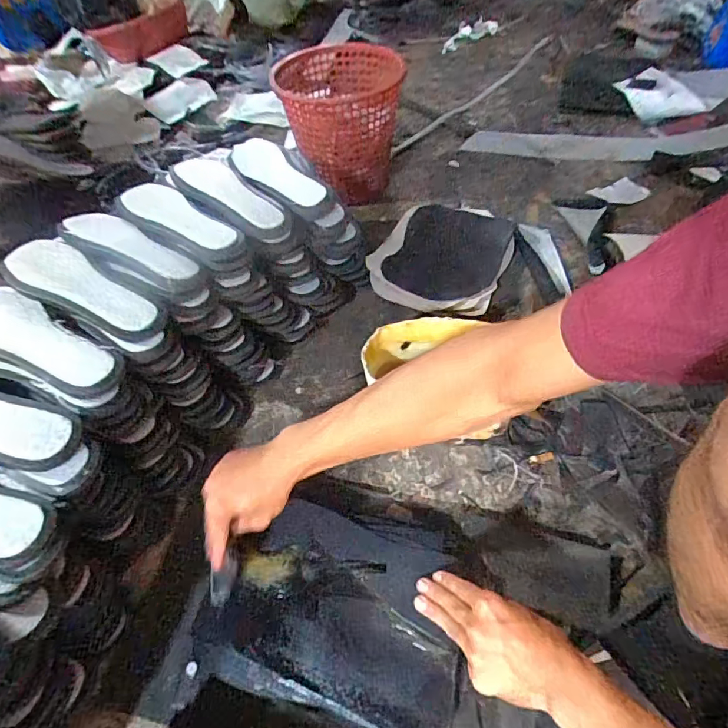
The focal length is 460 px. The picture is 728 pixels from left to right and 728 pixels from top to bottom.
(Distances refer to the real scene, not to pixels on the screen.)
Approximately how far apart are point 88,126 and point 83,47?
2.212 ft

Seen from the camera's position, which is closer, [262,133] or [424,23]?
[262,133]

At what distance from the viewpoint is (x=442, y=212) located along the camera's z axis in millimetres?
927

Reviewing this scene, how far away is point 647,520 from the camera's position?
1.821 feet

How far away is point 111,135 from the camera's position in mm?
1155

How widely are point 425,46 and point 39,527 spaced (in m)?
1.705

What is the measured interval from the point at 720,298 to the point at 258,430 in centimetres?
57.3

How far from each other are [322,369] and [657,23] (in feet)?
4.730

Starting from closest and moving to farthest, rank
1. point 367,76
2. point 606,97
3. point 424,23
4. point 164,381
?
point 164,381 < point 367,76 < point 606,97 < point 424,23

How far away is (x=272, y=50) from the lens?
1518 mm

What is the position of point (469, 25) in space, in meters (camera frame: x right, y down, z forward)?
(0.331, -1.060, 1.436)

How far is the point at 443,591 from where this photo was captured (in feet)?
1.524

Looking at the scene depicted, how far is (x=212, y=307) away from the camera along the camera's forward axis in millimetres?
595

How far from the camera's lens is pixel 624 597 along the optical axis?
1.651 ft

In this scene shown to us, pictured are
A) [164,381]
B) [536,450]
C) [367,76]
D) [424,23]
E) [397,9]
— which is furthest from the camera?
[424,23]

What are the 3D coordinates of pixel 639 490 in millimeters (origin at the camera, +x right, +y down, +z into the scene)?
(347, 159, 577)

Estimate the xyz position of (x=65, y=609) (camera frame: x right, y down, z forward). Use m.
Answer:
(-0.311, 0.256, 0.473)

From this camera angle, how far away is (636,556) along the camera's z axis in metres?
0.532

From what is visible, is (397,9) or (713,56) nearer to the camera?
(713,56)

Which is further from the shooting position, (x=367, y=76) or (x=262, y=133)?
(x=262, y=133)

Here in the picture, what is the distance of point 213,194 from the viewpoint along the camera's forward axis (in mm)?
640

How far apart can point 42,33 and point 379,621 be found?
212.2cm

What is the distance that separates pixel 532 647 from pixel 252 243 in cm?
53.8
